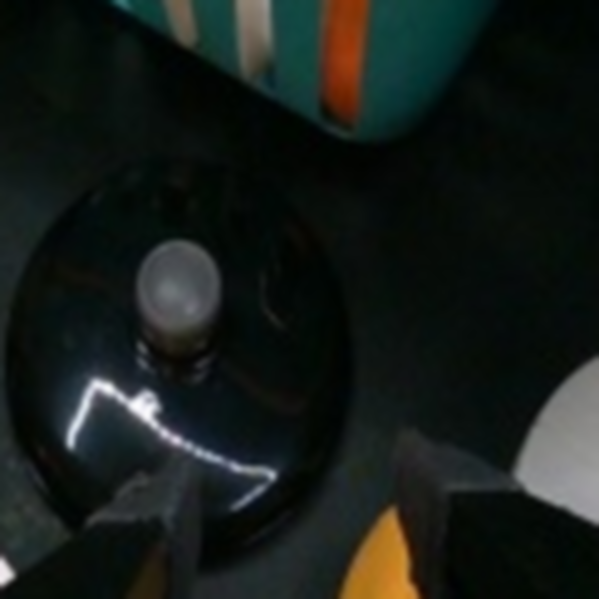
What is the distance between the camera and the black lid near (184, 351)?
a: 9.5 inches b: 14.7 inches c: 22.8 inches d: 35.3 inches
a: 9.5 inches
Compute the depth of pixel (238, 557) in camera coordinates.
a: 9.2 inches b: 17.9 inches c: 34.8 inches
a: 9.2 inches
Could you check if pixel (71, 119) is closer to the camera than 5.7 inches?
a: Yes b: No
b: No
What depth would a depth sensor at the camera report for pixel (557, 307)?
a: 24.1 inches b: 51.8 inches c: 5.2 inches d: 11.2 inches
d: 11.2 inches
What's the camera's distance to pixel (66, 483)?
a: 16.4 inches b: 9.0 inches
b: 9.0 inches
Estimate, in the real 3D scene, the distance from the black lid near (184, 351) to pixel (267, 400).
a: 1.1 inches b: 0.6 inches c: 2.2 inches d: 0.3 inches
a: 1.1 inches
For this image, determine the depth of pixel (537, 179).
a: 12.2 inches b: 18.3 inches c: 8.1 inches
a: 12.2 inches
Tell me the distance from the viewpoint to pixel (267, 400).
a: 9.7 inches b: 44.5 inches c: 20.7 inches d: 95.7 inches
a: 9.7 inches
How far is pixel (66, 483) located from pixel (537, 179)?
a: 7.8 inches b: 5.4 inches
a: 7.8 inches
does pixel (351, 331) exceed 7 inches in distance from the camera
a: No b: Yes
b: Yes
